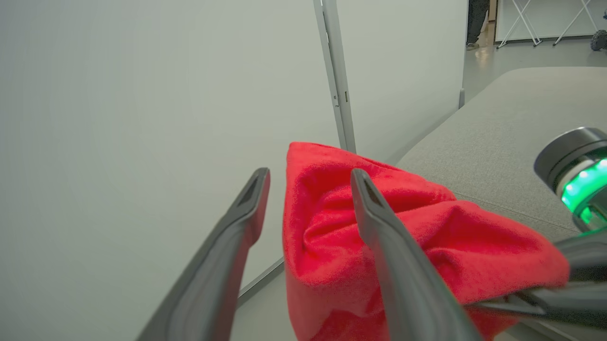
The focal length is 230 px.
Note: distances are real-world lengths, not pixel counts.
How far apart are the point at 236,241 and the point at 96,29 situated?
498 mm

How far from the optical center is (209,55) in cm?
48.9

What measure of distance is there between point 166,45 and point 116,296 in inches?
21.46

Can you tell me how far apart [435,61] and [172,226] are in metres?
1.224

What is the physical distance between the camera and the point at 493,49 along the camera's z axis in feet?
10.423

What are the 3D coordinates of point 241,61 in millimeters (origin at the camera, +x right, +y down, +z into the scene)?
(-146, -237, 536)

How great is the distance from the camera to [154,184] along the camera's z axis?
1.585ft

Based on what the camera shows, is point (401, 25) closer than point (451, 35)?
Yes

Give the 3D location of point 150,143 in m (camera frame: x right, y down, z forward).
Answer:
(-0.311, -0.038, 0.461)

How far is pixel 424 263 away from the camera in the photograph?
6.4cm

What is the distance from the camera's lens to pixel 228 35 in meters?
0.504

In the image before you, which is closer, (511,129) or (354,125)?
(511,129)

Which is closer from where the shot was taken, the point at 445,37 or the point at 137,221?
the point at 137,221

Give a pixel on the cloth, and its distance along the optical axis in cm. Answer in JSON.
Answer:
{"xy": [427, 222], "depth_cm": 10.4}

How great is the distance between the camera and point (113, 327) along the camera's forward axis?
1.611ft

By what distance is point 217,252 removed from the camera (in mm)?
66

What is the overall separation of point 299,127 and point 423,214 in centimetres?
59.5

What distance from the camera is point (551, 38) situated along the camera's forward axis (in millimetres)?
2734
